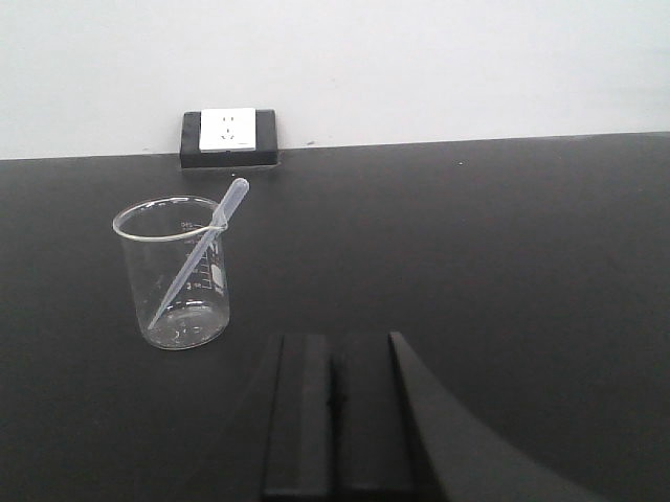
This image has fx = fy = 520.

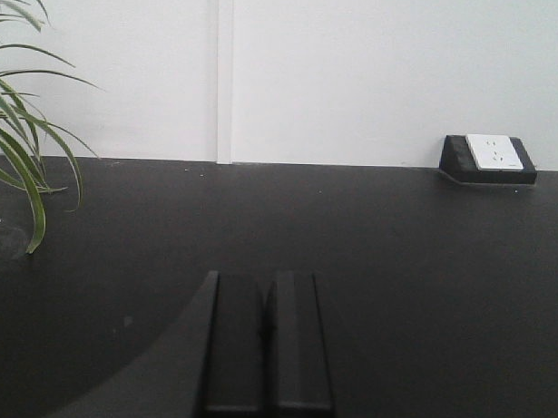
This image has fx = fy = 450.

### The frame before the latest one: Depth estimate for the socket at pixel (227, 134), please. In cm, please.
about 81cm

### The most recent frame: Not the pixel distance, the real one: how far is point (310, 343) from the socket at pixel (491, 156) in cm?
about 85cm

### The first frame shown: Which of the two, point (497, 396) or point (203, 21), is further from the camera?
point (203, 21)

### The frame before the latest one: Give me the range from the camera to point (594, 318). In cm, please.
about 41cm

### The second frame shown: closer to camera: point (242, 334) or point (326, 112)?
point (242, 334)

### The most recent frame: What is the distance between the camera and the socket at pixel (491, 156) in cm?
about 84cm

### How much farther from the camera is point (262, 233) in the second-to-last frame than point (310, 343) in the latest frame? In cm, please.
49cm

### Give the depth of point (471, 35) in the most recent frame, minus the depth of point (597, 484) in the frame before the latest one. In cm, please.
54cm

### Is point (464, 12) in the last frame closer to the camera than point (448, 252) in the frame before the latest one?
no

